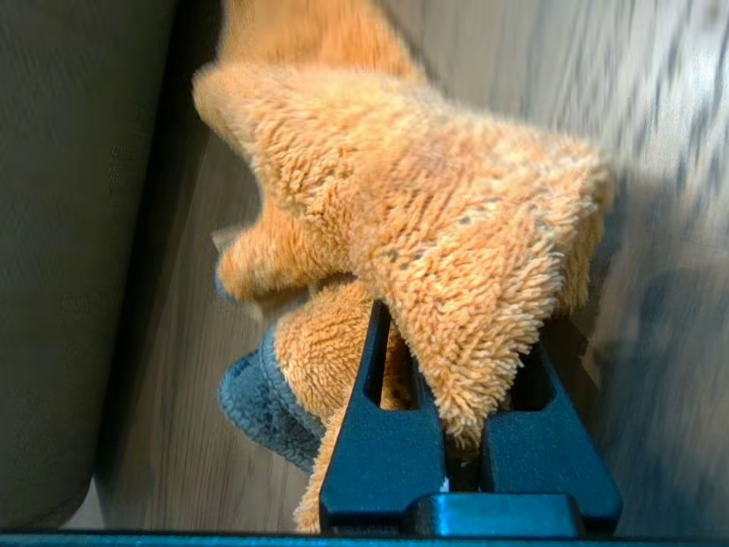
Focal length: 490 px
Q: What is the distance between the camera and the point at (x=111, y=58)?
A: The camera is 9.3 in from the point at (x=111, y=58).
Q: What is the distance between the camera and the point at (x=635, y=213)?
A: The camera is 3.9 in from the point at (x=635, y=213).
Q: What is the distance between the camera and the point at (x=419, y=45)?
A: The camera is 5.8 in from the point at (x=419, y=45).
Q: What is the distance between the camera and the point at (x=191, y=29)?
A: The camera is 10.1 in from the point at (x=191, y=29).
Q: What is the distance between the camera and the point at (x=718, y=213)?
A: The camera is 3.4 in from the point at (x=718, y=213).
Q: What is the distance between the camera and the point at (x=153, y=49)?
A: The camera is 9.7 in from the point at (x=153, y=49).
